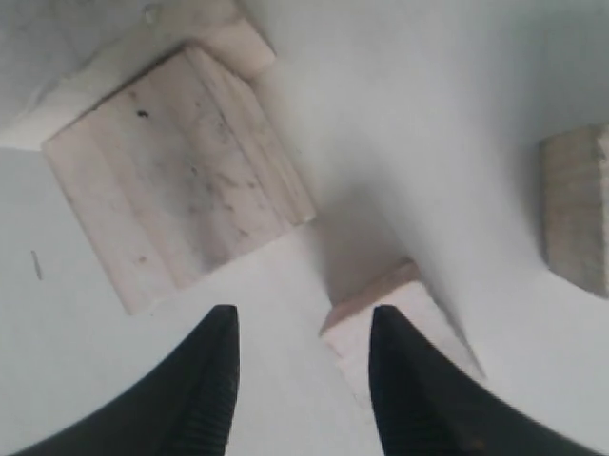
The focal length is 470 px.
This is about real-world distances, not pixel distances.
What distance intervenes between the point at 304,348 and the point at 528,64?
5.56 inches

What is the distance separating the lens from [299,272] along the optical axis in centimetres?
19.6

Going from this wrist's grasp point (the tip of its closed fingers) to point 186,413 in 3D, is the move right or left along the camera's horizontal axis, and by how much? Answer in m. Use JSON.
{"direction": "left", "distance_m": 0.017}

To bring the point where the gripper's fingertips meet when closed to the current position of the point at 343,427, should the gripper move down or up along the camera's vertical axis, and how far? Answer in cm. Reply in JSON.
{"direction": "down", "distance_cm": 5.9}

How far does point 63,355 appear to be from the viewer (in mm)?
221

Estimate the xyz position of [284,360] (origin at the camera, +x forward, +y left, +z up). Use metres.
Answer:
(0.199, 0.008, -0.064)

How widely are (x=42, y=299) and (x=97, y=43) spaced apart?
0.150 meters

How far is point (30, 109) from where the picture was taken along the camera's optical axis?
0.129 meters

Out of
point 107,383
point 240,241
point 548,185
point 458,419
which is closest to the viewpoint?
point 458,419

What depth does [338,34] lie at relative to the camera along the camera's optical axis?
0.617ft

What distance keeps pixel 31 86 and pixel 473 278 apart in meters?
0.160

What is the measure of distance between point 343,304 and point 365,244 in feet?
0.084

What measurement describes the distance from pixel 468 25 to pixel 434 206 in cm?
7.0

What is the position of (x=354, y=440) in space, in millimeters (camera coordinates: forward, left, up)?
(194, -21, -95)

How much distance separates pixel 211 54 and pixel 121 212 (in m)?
0.057

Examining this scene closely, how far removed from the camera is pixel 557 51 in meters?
0.172

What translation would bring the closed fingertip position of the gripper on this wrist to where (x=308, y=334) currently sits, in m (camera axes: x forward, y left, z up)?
(0.077, -0.003, -0.021)

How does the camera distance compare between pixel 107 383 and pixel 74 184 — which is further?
pixel 107 383

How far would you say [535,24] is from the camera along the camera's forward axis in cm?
17.3

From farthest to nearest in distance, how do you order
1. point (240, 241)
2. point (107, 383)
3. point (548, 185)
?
1. point (107, 383)
2. point (548, 185)
3. point (240, 241)

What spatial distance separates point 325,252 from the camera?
0.194 m

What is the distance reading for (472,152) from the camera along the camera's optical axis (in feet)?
0.591

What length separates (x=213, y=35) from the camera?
5.47 inches

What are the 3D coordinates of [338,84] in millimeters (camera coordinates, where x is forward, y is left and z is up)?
(189, -14, 51)

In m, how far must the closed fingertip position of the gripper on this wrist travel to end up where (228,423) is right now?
0.027

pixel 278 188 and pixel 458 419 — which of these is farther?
pixel 278 188

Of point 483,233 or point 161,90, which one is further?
point 483,233
